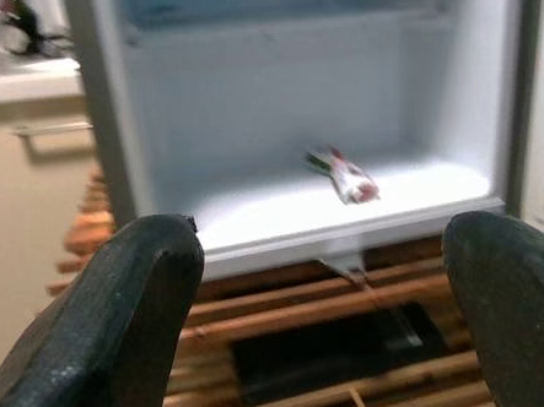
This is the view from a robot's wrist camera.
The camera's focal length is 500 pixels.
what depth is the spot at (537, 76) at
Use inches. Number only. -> 17.4
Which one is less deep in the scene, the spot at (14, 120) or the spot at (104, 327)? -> spot at (104, 327)
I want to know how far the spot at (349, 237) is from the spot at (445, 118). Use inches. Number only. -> 7.8
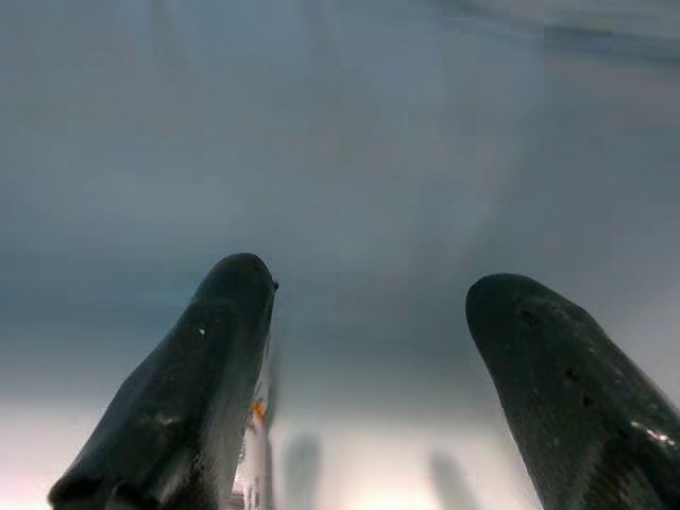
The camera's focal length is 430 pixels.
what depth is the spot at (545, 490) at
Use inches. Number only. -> 2.8
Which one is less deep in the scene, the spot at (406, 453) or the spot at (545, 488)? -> spot at (545, 488)
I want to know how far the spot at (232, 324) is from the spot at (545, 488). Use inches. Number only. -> 2.3
